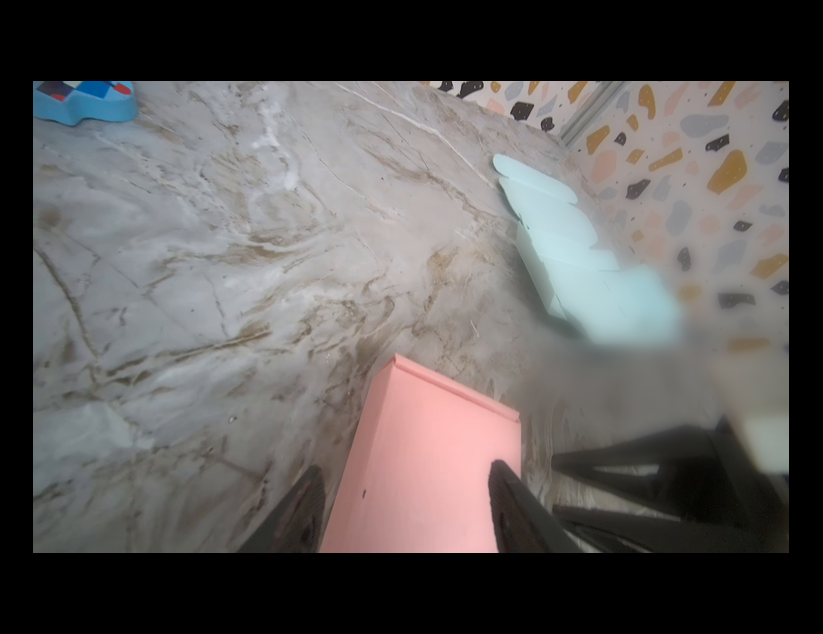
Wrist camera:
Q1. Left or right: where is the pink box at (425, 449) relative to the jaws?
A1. Right, I think.

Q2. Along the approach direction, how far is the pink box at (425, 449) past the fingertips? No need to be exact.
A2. The pink box at (425, 449): 2 inches.

